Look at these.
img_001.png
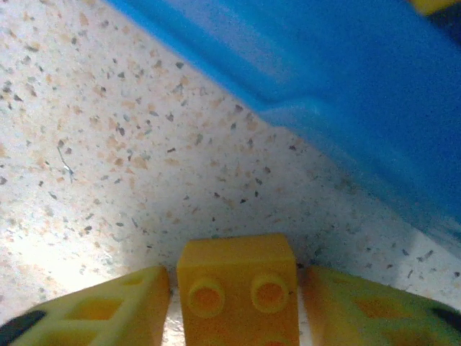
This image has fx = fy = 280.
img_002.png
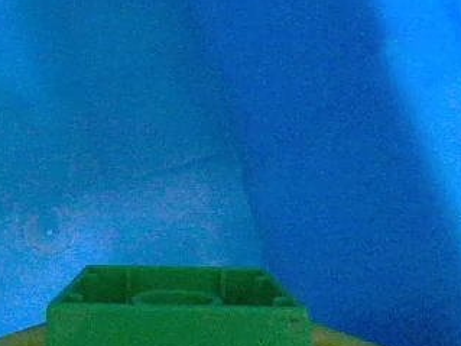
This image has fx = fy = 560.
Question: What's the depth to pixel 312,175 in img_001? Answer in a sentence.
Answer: I'd estimate 8.9 cm.

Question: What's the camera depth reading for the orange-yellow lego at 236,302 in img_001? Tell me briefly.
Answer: Close to 7.4 cm.

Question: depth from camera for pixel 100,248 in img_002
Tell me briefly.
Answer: About 17.3 cm from the camera.

